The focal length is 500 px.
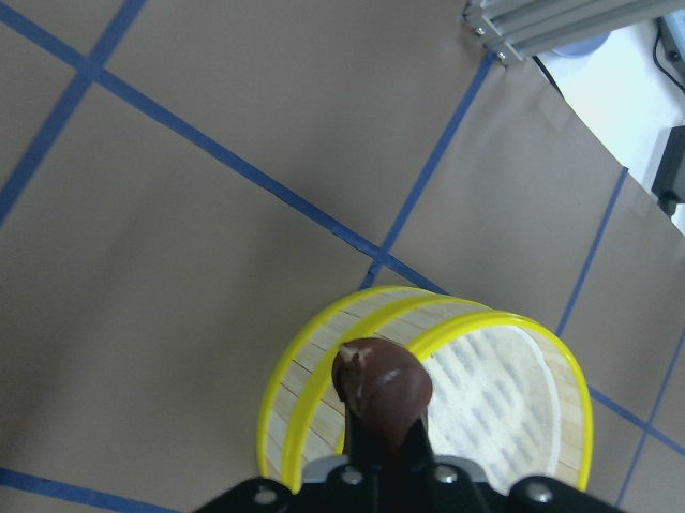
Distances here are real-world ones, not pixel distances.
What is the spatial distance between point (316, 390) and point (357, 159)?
18.0cm

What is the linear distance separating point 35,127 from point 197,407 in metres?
0.20

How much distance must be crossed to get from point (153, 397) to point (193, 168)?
156 millimetres

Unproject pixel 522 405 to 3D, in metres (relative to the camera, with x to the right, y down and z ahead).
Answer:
(0.138, 0.114, 0.379)

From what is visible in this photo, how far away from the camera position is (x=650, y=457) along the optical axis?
25.04 inches

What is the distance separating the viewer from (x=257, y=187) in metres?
0.35

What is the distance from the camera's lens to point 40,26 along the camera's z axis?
11.17 inches

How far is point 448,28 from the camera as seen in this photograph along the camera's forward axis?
0.42 meters

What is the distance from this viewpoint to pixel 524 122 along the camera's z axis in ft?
1.54

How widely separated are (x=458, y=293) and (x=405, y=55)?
21.2cm

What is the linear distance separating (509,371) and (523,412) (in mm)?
40

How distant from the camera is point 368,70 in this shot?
1.266 feet

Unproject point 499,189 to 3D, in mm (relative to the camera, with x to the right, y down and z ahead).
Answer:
(147, -63, 463)

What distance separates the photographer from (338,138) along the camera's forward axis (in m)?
0.38

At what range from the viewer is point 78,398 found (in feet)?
1.02

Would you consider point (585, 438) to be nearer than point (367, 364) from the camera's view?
No

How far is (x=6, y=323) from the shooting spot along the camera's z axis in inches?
11.43

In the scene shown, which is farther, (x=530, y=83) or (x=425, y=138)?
(x=530, y=83)

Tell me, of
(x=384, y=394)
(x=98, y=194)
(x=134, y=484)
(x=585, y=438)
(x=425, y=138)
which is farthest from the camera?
(x=425, y=138)

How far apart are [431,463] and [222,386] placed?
10.33 inches

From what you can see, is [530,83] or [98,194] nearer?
[98,194]

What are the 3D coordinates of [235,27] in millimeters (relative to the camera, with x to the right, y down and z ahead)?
(-72, -155, 335)

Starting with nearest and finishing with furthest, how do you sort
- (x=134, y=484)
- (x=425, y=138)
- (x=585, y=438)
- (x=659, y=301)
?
(x=134, y=484) → (x=585, y=438) → (x=425, y=138) → (x=659, y=301)
